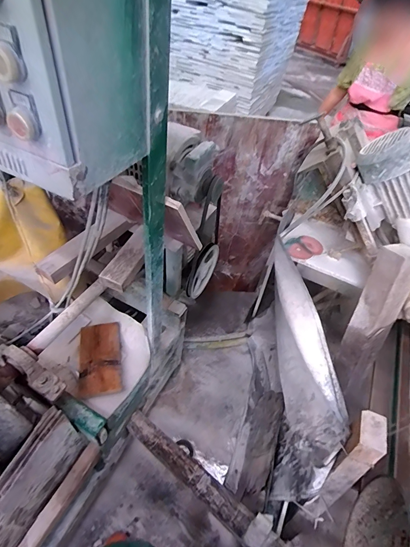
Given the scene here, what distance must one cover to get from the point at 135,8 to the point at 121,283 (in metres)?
0.557

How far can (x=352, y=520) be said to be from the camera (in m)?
0.734

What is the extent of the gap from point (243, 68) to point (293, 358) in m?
2.307

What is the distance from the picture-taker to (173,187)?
0.846 metres

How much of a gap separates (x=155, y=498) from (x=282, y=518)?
0.458m

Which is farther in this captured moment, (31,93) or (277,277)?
(277,277)

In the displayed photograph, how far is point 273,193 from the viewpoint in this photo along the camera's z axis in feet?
4.144

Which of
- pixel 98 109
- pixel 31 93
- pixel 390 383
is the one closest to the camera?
pixel 31 93

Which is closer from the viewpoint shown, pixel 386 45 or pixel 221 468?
pixel 221 468

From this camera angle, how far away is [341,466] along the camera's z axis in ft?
2.267

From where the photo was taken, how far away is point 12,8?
0.924 feet

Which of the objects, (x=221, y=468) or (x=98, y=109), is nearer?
(x=98, y=109)

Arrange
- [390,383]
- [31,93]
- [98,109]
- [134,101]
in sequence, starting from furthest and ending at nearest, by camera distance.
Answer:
1. [390,383]
2. [134,101]
3. [98,109]
4. [31,93]

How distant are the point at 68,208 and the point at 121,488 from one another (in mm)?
1065

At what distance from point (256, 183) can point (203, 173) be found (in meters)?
0.446

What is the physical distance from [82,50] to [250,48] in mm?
2427

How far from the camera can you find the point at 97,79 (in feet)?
1.172

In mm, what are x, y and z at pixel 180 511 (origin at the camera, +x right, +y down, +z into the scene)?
(-86, 843, 1106)

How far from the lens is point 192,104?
53.44 inches

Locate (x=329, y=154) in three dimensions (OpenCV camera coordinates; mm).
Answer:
(340, -325, 851)

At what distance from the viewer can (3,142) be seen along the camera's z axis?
0.387m

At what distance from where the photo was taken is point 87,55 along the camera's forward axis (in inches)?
13.25

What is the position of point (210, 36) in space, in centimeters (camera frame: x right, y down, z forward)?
(4.1, -175.3, 229.1)
